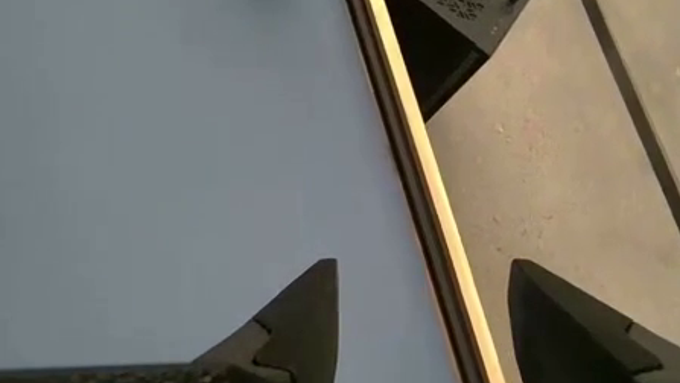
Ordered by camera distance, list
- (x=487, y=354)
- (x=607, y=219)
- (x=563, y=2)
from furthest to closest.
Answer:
(x=563, y=2), (x=607, y=219), (x=487, y=354)

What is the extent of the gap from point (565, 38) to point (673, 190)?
69.4cm

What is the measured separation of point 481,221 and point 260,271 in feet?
3.79

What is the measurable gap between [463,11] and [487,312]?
2.860 feet

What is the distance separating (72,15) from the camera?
478 millimetres

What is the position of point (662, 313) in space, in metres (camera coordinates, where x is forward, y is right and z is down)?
(1.563, 1.088, 0.414)

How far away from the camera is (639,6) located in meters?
1.94

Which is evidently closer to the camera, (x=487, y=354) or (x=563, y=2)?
(x=487, y=354)

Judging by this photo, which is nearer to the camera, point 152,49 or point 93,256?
point 93,256

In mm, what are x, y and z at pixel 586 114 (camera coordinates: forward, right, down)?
(1715, 891, -278)

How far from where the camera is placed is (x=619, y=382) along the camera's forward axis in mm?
60

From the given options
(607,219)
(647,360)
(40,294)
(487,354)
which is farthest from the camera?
(607,219)

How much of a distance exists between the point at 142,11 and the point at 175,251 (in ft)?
0.77

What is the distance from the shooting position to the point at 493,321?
55.75 inches

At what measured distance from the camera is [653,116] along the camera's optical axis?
1.79 m

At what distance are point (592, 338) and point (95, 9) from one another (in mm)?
530

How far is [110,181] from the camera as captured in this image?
45.0 centimetres

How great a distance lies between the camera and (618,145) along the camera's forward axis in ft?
5.62

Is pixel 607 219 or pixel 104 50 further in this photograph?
pixel 607 219

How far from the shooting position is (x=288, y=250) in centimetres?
47.1

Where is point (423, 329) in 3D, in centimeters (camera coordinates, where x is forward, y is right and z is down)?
(48.0, 8.3, 13.6)

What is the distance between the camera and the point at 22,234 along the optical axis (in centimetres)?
42.5

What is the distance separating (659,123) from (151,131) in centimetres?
193.5
